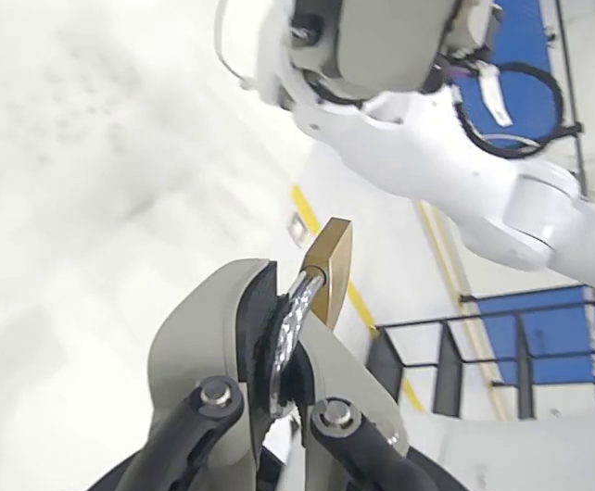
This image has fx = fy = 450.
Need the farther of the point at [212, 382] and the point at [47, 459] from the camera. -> The point at [47, 459]
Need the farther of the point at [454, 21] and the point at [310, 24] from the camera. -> The point at [310, 24]
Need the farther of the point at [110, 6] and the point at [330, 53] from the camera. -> The point at [110, 6]
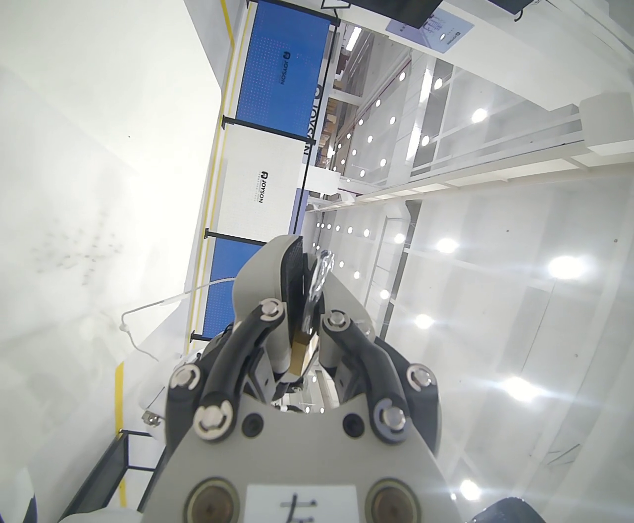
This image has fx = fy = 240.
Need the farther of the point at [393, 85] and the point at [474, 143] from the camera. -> The point at [393, 85]
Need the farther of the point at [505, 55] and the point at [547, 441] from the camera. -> The point at [547, 441]
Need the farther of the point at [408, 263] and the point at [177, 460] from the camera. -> The point at [408, 263]
